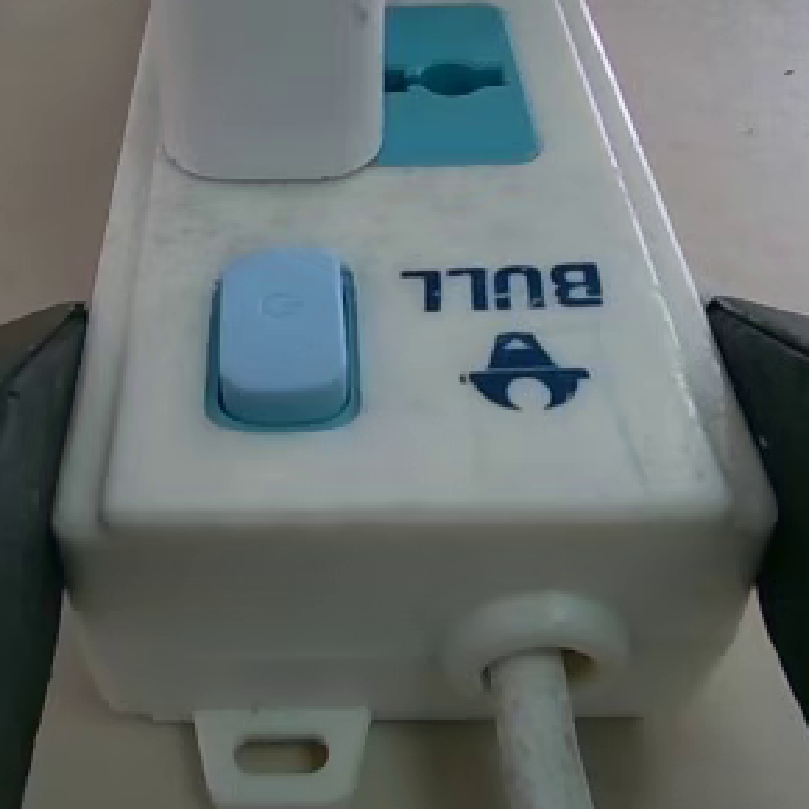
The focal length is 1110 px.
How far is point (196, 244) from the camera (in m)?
0.110
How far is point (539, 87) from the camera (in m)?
0.129
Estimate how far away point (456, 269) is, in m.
0.106
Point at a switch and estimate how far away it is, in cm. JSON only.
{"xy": [285, 341], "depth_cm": 9.4}
